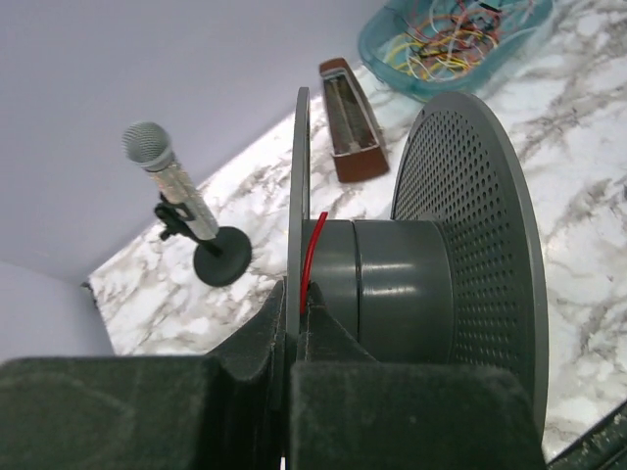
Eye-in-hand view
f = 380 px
the point at (148, 336) distance to camera = 68.6 cm
the point at (356, 198) depth from viewpoint = 67.3 cm
depth to the point at (128, 62) = 56.5 cm
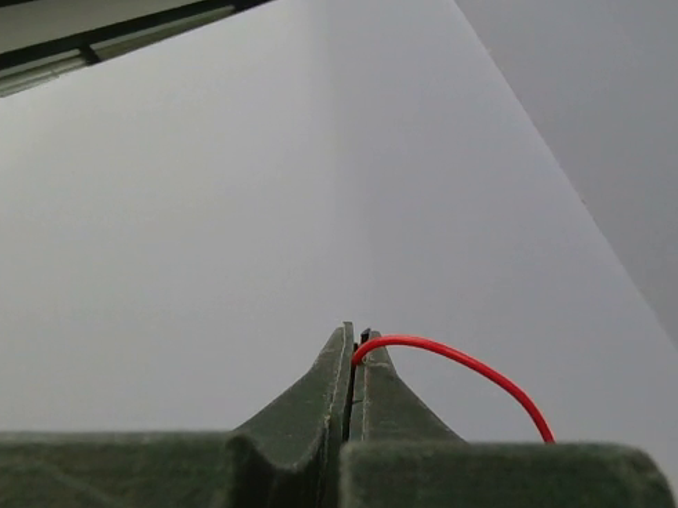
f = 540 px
the point at (525, 155) distance to camera = 64.2 cm
the point at (68, 301) depth from viewpoint = 32.6 cm
depth to the point at (557, 62) = 62.2 cm
